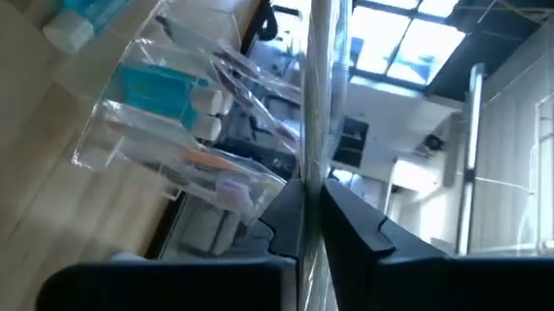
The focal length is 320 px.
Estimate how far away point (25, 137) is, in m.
0.215
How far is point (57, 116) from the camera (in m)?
0.236
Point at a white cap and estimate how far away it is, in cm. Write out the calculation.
Position in the image: (69, 30)
Endpoints: (54, 45), (84, 18)
Size in the image = sqrt((84 - 54)^2 + (45 - 18)^2) = 40 px
Physical size ≈ 2.7 cm
Distance = focal length * physical size / size in the image = 320 * 2.7 / 40 = 21.6 cm
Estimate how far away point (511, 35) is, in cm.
376.5
